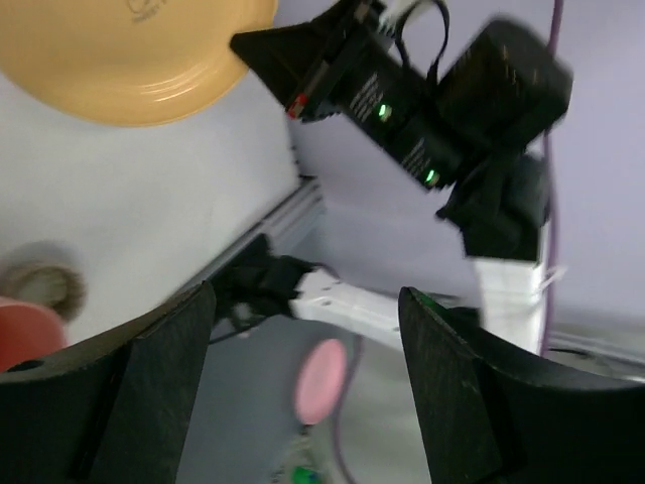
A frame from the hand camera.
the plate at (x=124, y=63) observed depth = 29.1 cm.
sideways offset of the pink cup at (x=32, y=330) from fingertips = 23.6 cm to the left.
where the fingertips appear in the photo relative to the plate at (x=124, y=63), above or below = Below.
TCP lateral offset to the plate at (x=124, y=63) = 14.3 cm to the left.
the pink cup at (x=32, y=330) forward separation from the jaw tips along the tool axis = 6.8 cm.
